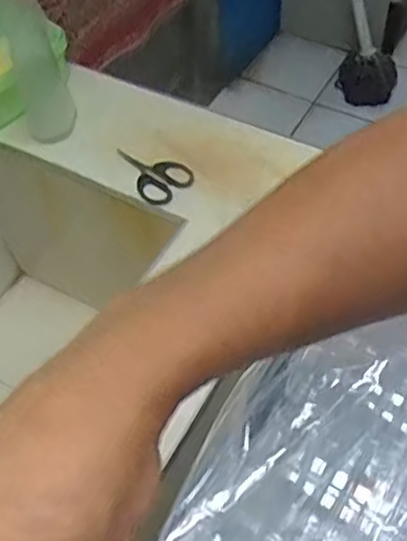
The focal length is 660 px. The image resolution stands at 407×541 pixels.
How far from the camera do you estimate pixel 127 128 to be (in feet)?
2.65

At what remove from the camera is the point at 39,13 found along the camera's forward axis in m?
0.73

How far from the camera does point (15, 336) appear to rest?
3.543 ft

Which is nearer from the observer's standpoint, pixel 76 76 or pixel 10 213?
pixel 76 76

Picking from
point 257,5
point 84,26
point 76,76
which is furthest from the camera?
point 257,5

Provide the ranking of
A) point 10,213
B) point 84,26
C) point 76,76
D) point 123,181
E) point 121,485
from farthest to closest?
point 84,26 > point 10,213 > point 76,76 > point 123,181 > point 121,485

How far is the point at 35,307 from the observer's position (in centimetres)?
109.6

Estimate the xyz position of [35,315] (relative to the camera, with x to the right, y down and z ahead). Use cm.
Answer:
(-27.5, 7.4, 109.5)

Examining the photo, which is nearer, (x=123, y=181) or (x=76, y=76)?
(x=123, y=181)

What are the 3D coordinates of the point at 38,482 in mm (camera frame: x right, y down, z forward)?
(-59, 76, 239)

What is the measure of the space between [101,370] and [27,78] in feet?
1.96

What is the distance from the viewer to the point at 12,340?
1076mm

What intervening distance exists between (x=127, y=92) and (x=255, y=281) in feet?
2.10

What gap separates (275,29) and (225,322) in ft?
5.73

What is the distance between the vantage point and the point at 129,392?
0.25 meters

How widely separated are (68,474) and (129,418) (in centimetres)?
2.9

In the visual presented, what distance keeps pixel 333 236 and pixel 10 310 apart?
90.2cm

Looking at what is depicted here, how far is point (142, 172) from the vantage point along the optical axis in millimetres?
773

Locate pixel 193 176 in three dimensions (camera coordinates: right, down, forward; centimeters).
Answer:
(-1.2, -11.0, 76.7)

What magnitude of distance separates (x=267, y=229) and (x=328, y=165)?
1.54 inches

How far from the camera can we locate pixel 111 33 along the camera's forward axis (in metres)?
1.42

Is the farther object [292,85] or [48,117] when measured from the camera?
[292,85]

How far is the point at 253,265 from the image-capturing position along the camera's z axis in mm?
262
